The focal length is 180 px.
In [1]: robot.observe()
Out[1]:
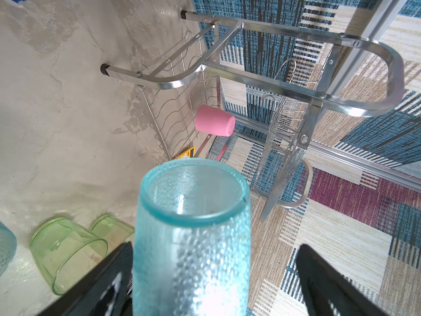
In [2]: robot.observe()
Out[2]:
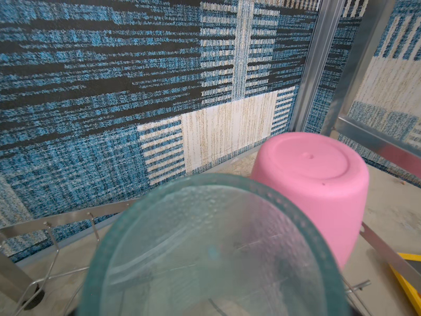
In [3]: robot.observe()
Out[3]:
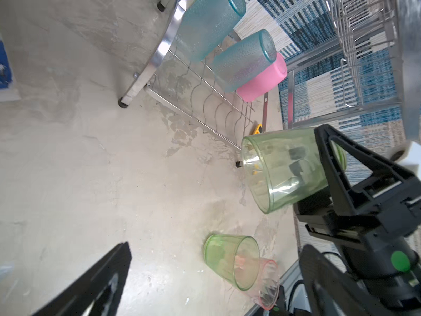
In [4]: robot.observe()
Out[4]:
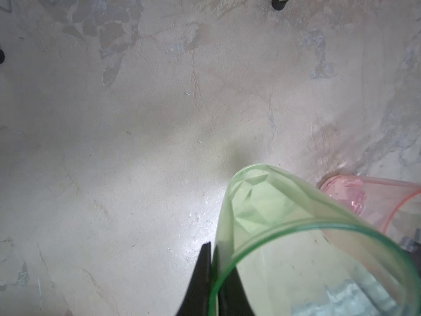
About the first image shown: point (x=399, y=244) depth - 647mm
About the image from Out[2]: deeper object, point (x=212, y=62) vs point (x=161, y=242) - Point (x=212, y=62)
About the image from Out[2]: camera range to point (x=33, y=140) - 193mm
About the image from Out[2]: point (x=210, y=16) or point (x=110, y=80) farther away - Point (x=210, y=16)
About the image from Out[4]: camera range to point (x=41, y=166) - 204mm
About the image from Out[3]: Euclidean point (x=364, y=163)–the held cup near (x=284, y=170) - 74mm
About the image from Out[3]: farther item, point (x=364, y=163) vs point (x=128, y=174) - Point (x=128, y=174)
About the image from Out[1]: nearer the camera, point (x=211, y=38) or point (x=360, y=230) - Point (x=211, y=38)
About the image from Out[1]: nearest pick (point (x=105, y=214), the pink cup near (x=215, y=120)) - Point (x=105, y=214)
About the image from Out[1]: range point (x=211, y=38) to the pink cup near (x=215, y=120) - 253mm
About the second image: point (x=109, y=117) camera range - 226mm
